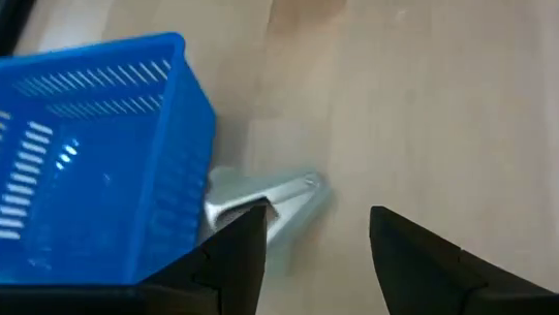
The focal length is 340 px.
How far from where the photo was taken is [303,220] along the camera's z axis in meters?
0.158

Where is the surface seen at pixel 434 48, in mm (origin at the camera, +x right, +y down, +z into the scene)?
(78, -55, 167)

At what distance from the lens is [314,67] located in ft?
0.614

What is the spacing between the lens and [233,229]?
3.33 inches

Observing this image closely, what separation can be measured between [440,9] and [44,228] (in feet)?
0.876

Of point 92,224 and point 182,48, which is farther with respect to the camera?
point 92,224

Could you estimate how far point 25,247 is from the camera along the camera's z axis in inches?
8.33

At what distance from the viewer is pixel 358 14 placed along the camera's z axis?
0.189 meters

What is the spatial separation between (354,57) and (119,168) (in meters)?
0.155

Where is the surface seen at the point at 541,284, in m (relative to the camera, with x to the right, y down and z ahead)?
(0.100, 0.048, 0.123)

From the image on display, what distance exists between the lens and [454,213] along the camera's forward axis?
141mm

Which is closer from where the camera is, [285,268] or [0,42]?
[285,268]

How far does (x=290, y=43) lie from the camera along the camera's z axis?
19.8 cm

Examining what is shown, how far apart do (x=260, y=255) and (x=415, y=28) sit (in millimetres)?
148

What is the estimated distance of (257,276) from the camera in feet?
0.290

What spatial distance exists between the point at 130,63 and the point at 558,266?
0.669ft

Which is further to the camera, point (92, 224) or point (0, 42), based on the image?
point (0, 42)

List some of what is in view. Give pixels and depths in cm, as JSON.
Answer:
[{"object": "silver stapler", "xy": [264, 197], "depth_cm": 15.4}]
